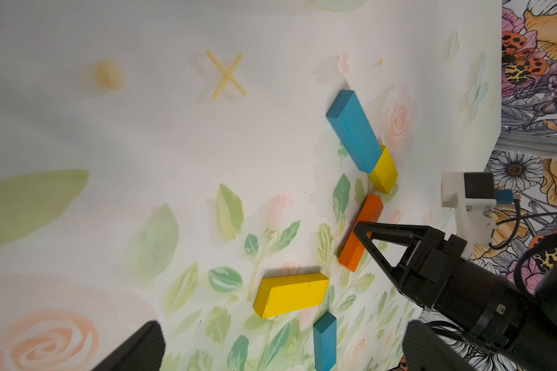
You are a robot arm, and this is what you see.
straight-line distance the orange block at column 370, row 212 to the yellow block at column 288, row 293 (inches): 5
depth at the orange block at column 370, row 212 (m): 0.30
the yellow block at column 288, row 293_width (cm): 3
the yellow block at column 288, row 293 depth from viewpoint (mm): 236
